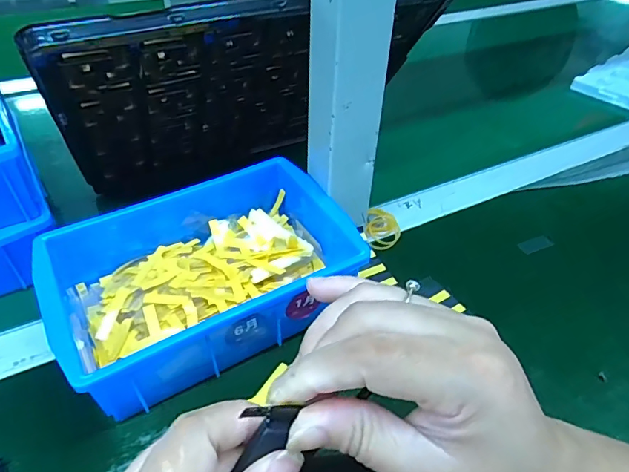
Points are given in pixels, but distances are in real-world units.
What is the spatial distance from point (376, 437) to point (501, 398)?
0.045 meters

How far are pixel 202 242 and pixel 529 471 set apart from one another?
0.298m

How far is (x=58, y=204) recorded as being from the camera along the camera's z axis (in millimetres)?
543

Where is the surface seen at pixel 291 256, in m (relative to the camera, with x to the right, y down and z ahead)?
(-0.018, 0.016, 0.365)

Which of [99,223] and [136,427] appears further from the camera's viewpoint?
[99,223]

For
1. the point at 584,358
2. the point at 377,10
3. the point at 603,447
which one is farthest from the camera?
the point at 584,358

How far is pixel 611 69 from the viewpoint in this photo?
0.712 meters

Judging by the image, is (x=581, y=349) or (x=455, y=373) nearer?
(x=455, y=373)

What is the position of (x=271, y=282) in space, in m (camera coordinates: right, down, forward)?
(-0.032, 0.035, 0.356)

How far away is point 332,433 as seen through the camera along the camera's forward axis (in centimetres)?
16.2

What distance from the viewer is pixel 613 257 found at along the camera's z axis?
42.9 centimetres

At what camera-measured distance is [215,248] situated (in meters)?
0.383

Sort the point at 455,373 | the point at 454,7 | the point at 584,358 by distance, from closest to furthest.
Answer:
1. the point at 455,373
2. the point at 584,358
3. the point at 454,7

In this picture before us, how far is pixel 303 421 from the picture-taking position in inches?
6.40

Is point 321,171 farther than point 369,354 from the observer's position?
Yes

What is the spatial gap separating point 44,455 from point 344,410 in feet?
0.716

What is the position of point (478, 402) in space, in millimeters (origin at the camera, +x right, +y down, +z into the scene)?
(52, 53, 146)

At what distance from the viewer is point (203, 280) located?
1.119 feet

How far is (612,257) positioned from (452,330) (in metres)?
0.355

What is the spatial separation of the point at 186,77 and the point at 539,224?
0.356 meters

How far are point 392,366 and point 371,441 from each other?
32mm

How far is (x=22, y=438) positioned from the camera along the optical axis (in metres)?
0.287

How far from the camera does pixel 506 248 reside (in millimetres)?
428
